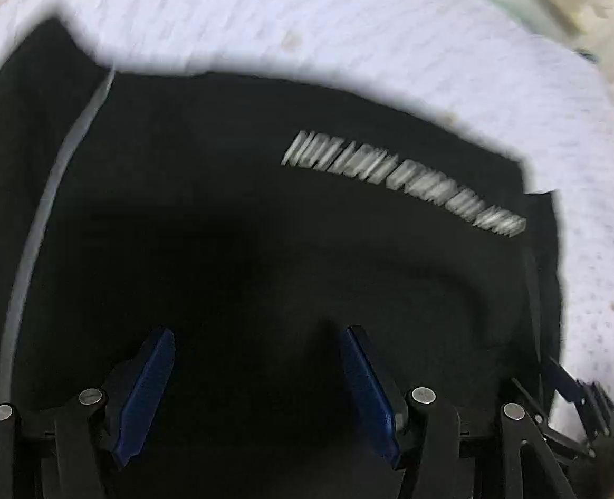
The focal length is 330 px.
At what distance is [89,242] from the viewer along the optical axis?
13.4cm

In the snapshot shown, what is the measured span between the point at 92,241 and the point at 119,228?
1.6cm

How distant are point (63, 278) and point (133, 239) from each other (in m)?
0.042

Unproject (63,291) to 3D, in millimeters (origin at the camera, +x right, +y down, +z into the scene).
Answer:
(-116, 22, 124)

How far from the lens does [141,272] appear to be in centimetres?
13.9

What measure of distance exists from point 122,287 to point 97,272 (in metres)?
0.015

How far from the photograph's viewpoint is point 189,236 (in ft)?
0.494

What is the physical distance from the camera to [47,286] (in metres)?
0.122

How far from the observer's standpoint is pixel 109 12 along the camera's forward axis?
0.523ft

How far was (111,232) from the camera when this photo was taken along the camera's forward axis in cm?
13.9

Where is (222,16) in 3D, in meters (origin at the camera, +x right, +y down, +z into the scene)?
(-0.054, -0.165, 0.181)

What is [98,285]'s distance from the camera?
130 mm

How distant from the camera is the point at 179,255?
0.147 meters

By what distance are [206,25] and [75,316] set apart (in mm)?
201

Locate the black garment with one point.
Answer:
[247, 222]
